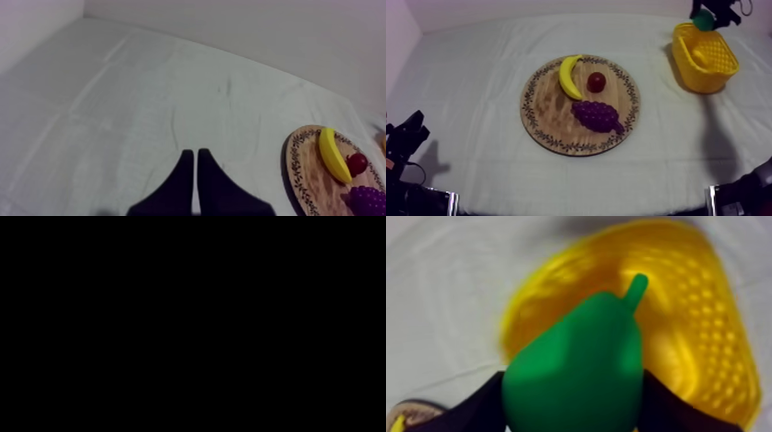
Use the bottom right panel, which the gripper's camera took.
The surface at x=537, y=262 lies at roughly 299 mm from the camera.
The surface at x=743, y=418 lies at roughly 185 mm from the camera.
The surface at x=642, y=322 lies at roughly 284 mm from the camera.
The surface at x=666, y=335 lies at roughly 280 mm from the camera.
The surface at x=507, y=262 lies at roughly 305 mm from the camera.
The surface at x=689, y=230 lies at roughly 172 mm from the camera.
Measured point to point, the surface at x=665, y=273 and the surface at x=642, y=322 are 62 mm apart.
